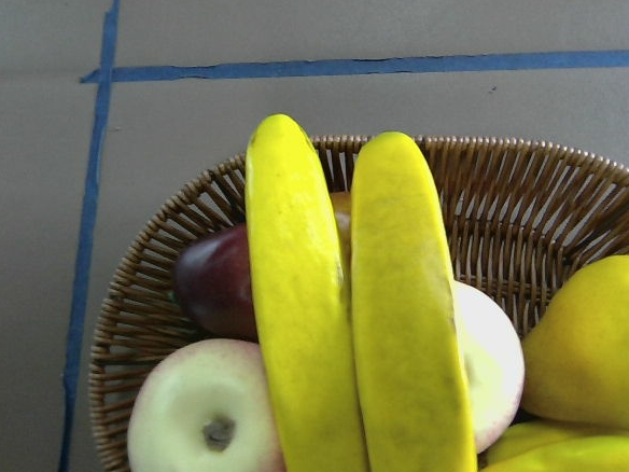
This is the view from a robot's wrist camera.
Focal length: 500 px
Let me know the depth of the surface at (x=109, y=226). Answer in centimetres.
30.9 centimetres.

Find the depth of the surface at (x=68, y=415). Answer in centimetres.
29.4 centimetres.

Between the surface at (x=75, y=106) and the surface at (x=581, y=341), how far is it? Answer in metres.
0.317 metres.

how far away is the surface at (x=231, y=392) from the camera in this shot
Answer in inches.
8.1 inches.

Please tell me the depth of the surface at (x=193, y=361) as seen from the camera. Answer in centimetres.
21.7 centimetres.

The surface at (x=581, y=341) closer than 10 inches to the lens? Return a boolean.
True

